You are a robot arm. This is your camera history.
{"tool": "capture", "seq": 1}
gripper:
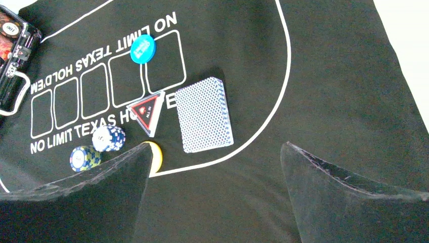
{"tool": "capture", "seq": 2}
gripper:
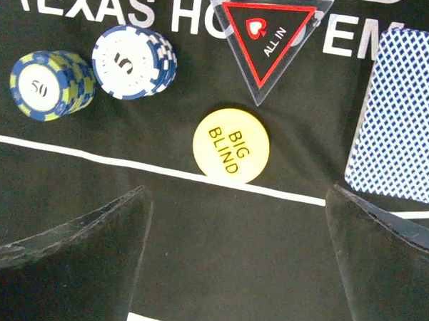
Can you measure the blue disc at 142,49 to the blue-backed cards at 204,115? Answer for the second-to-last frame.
About 17.2 cm apart.
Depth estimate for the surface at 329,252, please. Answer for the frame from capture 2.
I'd say 20.7 cm.
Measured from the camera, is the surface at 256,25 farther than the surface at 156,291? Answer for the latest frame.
No
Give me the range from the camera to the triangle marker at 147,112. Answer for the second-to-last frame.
I'd say 33.4 cm.
